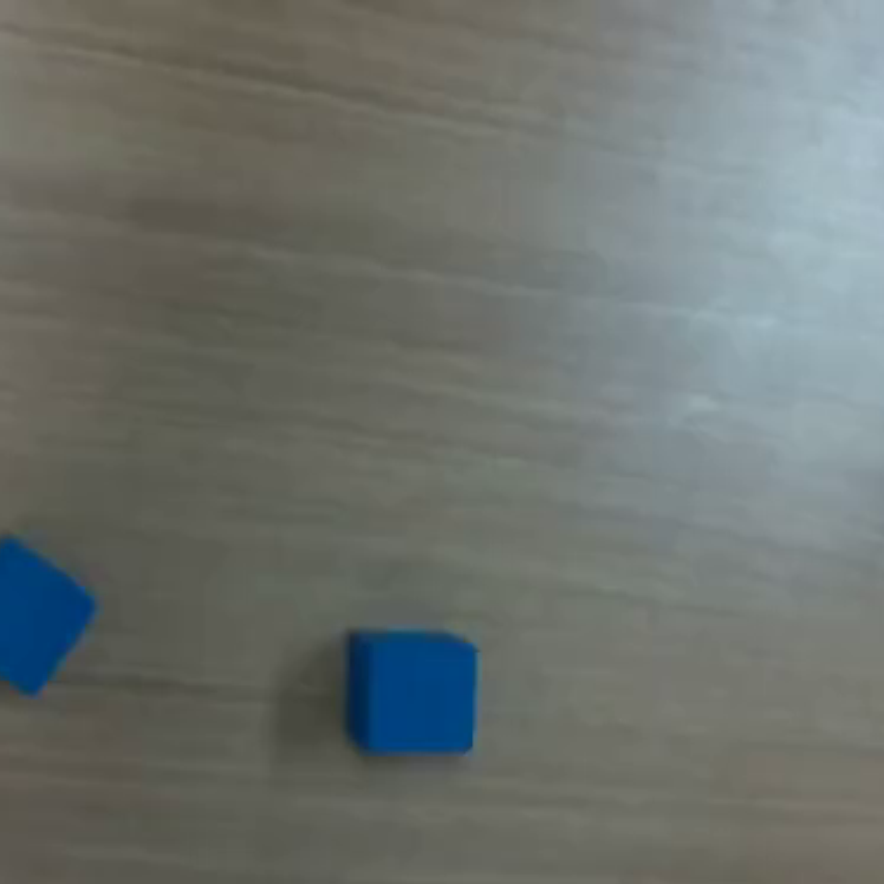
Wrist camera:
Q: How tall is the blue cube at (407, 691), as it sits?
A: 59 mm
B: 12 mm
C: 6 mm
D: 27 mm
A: D: 27 mm
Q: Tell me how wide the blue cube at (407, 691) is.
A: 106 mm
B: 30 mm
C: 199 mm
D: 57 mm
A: B: 30 mm
